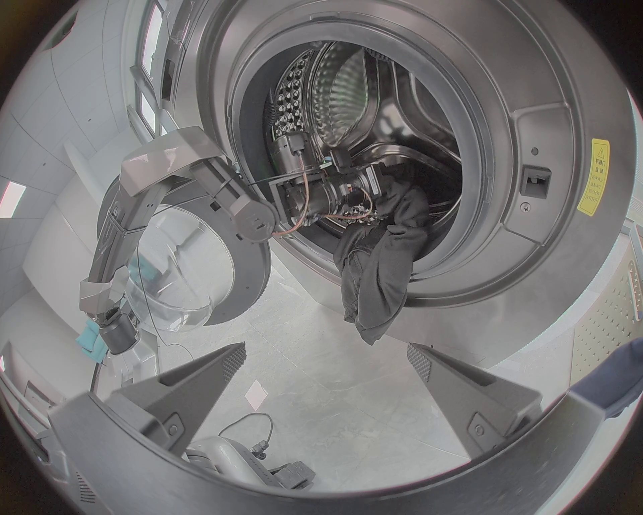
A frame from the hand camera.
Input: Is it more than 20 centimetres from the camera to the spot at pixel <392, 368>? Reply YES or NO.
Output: YES.
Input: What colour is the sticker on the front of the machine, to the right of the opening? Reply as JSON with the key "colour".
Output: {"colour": "yellow"}
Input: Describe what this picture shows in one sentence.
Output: A robot arm reaches into the open drum of a front-loading washing machine, with a dark cloth hanging out of the opening.
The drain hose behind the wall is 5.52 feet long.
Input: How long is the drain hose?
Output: 5.52 feet
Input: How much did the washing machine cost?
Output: Can't tell from the photo.
